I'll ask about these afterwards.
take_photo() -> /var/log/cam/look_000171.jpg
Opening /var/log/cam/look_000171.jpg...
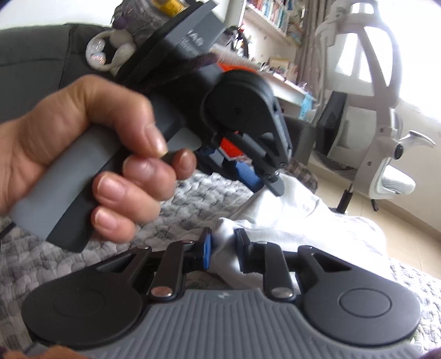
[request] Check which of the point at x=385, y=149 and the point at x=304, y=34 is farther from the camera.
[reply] point at x=304, y=34
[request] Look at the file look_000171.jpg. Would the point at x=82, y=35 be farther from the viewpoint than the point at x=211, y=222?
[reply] Yes.
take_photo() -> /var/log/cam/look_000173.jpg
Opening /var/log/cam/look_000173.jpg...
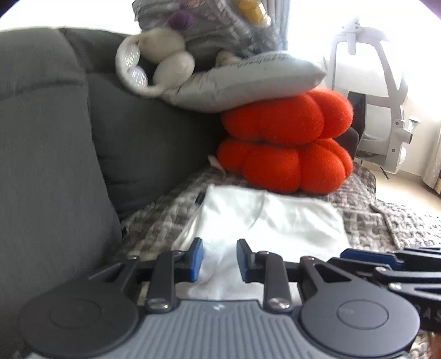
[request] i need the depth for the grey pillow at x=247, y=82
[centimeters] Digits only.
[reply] 35.7
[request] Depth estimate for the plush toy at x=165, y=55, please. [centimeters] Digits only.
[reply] 36.8
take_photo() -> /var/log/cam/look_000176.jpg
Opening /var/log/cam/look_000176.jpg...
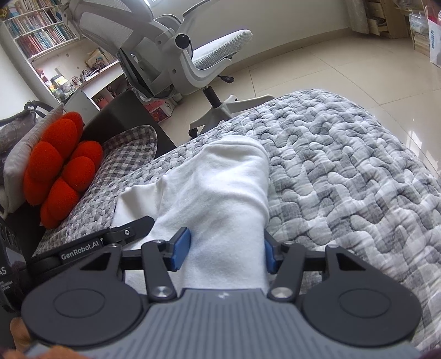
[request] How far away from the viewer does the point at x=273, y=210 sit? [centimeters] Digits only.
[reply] 17.5
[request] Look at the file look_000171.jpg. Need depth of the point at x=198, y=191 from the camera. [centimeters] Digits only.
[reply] 29.0
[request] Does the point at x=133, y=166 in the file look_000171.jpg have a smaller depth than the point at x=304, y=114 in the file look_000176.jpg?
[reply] Yes.
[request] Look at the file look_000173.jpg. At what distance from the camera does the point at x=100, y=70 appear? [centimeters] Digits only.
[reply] 30.0
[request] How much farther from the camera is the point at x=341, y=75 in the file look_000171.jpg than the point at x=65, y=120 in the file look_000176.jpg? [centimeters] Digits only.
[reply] 10.7
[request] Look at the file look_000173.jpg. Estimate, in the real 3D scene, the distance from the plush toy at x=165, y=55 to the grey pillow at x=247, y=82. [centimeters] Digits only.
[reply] 19.5
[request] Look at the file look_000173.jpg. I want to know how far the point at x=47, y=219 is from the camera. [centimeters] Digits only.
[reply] 16.6
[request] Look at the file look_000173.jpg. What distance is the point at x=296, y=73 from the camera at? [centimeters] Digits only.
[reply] 31.9
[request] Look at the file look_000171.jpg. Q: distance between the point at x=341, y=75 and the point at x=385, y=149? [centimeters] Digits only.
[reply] 34.7
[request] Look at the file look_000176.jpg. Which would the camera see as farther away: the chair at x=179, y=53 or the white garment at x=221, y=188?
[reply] chair
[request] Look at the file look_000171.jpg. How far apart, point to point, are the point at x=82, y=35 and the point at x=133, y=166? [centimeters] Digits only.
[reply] 78.6
